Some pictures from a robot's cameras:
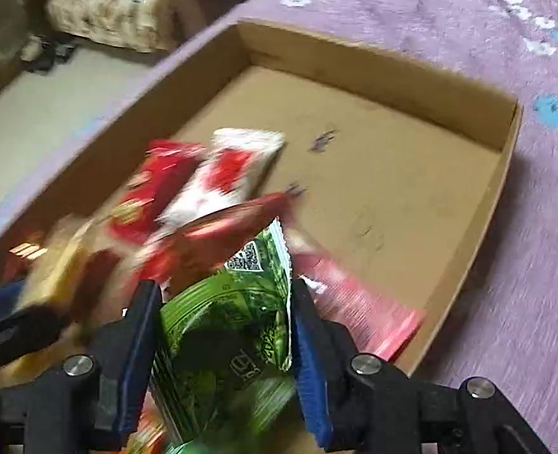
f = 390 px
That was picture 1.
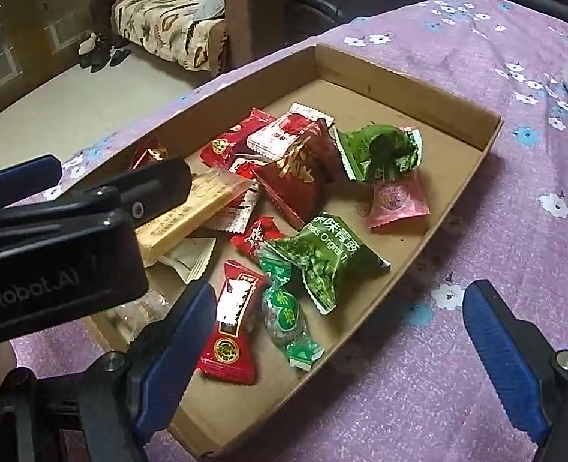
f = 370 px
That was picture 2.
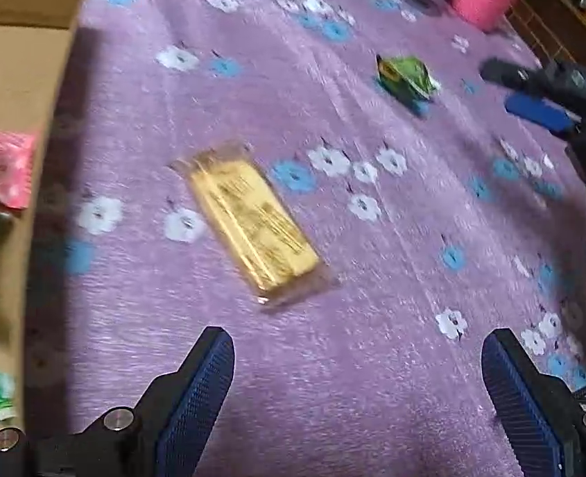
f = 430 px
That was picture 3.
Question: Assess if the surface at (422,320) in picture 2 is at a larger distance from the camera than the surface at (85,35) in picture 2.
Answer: no

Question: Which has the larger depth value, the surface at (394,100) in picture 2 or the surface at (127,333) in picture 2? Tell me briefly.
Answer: The surface at (394,100) in picture 2, it's more distant.

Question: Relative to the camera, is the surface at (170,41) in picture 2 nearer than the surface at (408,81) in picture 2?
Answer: no

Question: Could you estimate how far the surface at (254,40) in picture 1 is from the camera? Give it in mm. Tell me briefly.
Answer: Maybe 258 mm.

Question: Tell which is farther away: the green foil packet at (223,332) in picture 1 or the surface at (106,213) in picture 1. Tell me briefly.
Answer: It would be the surface at (106,213) in picture 1.

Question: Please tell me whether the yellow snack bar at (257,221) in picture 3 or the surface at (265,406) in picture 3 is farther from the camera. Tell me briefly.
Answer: The farther one is the yellow snack bar at (257,221) in picture 3.

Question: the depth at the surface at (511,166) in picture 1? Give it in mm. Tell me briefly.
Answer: 187 mm.

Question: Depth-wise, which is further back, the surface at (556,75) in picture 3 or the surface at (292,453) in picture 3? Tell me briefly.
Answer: The surface at (556,75) in picture 3, I'd say.

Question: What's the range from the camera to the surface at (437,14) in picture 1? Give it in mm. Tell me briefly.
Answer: It's roughly 264 mm from the lens.

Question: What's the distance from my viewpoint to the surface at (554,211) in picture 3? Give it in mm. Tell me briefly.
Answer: The surface at (554,211) in picture 3 sits about 335 mm away.

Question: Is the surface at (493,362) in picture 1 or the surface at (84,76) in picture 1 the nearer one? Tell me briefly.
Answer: The closer one is the surface at (493,362) in picture 1.

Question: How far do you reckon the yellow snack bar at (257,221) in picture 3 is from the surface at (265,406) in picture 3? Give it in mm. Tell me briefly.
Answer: 84 mm or so.

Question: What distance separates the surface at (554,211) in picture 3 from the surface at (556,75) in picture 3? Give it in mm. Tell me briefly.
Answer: The distance is about 183 mm.

